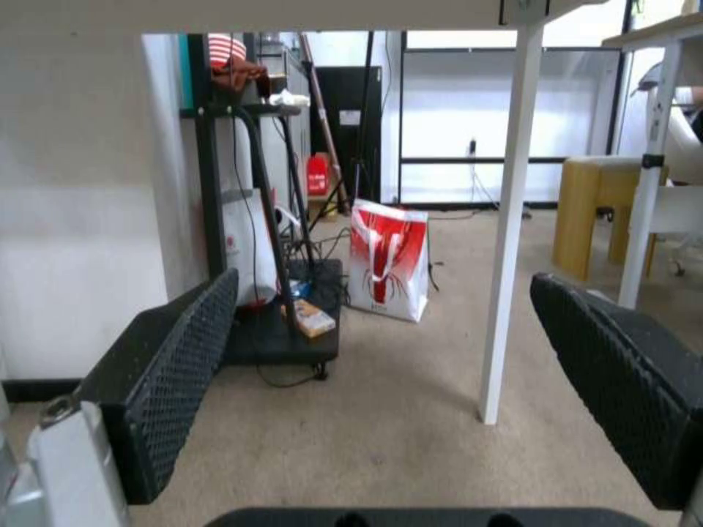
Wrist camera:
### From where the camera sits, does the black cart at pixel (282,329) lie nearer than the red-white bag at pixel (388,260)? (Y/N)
Y

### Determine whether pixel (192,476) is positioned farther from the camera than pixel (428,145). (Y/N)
N

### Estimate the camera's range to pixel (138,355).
Approximately 79 millimeters

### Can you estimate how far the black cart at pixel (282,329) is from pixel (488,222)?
Approximately 2026 millimeters

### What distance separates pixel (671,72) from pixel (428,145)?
Approximately 1906 millimeters

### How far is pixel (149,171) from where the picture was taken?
Approximately 843 millimeters

